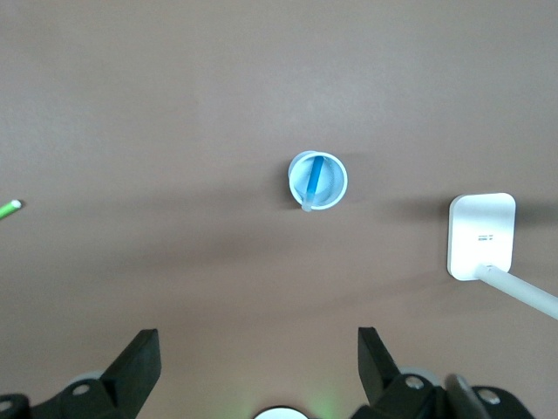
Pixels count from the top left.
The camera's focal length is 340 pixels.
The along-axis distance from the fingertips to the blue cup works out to 408 millimetres.
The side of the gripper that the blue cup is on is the right.
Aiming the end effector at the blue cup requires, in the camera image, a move up.
